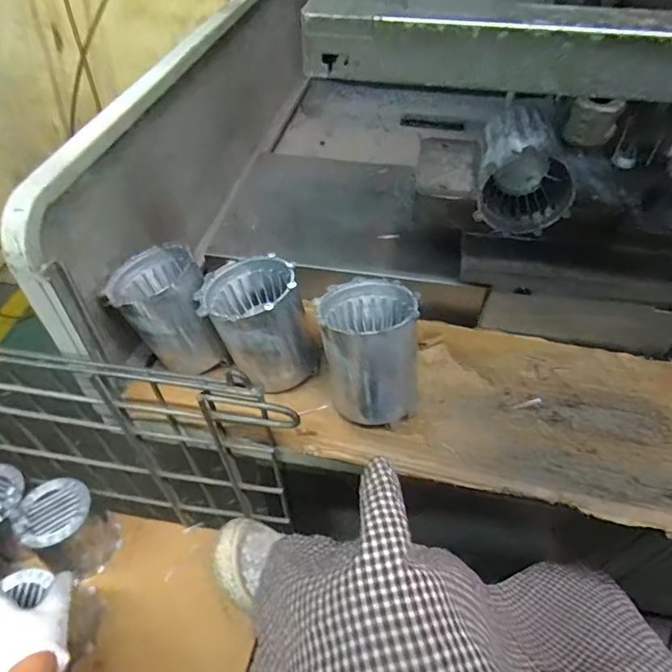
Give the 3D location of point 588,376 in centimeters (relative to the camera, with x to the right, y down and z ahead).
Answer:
(28.2, 4.5, 55.0)

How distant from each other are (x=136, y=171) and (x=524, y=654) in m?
0.658

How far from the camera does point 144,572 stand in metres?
0.657

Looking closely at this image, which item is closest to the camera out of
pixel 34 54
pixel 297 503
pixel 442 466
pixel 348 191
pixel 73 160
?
pixel 73 160

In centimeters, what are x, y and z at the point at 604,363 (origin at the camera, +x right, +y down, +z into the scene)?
(30.5, 3.2, 56.0)

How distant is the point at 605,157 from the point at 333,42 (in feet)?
1.117

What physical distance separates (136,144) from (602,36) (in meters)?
0.446

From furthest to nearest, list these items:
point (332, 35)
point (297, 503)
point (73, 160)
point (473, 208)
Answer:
point (297, 503) > point (473, 208) > point (73, 160) > point (332, 35)

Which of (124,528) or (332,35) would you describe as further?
(124,528)

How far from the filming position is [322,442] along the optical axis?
19.12 inches

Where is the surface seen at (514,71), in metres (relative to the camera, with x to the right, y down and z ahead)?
(0.119, -0.177, 0.331)

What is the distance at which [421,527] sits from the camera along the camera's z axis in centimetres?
104.4

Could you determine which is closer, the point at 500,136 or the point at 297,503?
the point at 500,136

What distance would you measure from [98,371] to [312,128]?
783 millimetres

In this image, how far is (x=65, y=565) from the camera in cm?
62.4

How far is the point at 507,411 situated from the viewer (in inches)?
20.34

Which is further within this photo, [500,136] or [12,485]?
[12,485]

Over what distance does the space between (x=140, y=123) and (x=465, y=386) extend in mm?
449

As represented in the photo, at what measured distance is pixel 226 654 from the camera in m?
0.607

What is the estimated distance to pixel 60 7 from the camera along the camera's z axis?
4.071 feet

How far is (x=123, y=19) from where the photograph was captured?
1231mm

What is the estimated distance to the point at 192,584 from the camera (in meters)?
0.648

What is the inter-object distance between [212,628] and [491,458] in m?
0.422
